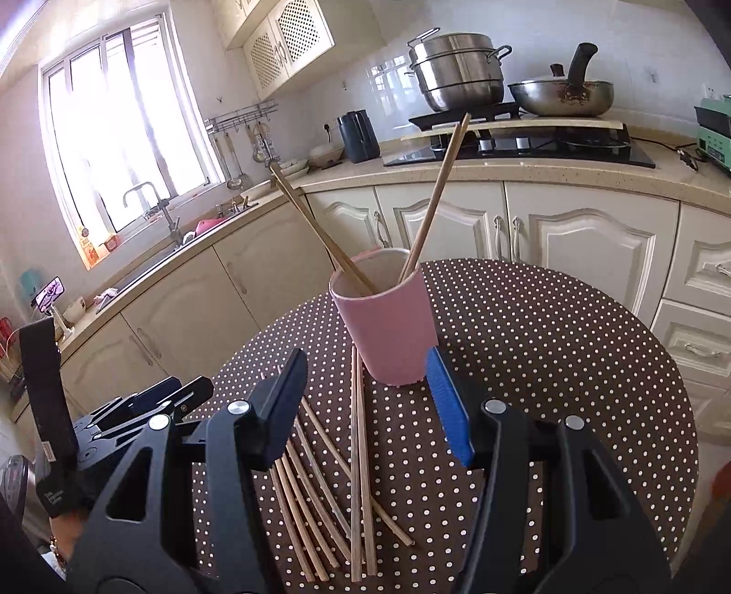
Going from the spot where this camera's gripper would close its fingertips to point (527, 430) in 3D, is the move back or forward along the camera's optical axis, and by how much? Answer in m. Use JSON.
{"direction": "back", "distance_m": 0.066}

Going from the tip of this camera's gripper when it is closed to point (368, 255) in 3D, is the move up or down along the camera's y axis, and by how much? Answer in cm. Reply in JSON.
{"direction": "up", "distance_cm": 6.2}

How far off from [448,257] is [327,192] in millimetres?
509

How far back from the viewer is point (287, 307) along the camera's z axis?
114.8 cm

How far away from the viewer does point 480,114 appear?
621 mm

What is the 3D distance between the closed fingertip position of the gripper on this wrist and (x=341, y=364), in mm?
195

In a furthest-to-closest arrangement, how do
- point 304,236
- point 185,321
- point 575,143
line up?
point 304,236
point 185,321
point 575,143

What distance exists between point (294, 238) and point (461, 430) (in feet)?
3.66

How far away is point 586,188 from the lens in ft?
1.30

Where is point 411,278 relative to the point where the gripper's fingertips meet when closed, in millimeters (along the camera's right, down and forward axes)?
(34, -39, 88)

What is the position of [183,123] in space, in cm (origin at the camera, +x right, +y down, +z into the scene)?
(-105.7, -91.7, 117.6)

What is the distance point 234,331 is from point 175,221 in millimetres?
668

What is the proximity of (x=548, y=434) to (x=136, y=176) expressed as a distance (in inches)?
69.82

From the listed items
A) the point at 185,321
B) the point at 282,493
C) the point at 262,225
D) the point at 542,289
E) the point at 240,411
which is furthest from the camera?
the point at 262,225

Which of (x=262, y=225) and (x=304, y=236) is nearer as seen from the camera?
(x=262, y=225)

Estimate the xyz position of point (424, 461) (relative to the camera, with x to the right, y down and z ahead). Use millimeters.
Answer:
(46, 143, 187)

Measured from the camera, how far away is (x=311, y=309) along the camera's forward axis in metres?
0.43

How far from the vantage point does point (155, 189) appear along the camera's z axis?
0.99 m

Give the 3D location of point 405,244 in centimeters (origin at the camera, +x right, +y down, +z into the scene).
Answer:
(12.0, -11.7, 88.1)

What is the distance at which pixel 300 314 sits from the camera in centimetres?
43.0

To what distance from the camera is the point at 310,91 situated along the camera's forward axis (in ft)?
4.82

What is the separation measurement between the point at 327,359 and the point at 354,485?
0.544 feet

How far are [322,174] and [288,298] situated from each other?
564 mm

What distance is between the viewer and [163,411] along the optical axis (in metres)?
0.13

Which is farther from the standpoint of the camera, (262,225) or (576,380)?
(262,225)

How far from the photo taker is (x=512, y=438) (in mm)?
61

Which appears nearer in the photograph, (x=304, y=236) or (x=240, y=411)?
(x=240, y=411)
